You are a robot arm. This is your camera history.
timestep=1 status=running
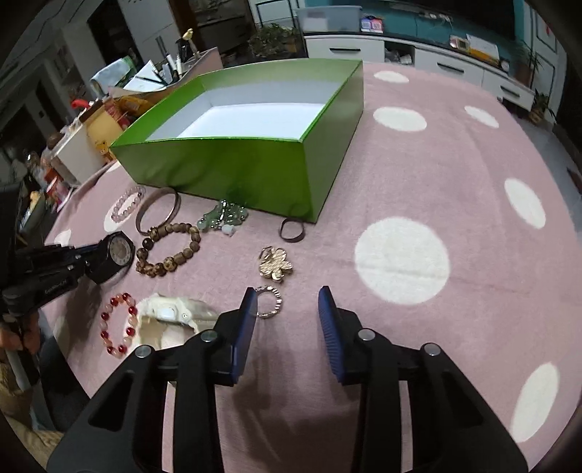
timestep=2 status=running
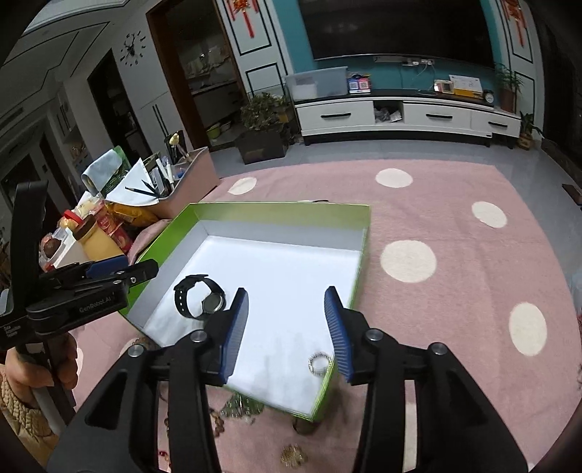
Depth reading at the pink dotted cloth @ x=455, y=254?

228mm

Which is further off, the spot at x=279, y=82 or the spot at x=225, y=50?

the spot at x=225, y=50

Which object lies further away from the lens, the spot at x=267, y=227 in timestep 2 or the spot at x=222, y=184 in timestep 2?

the spot at x=222, y=184 in timestep 2

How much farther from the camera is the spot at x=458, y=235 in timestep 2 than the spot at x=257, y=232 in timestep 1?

71mm

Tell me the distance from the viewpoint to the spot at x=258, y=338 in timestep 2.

222mm

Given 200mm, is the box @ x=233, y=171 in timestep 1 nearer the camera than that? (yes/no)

yes

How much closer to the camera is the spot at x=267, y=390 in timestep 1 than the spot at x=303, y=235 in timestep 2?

178mm

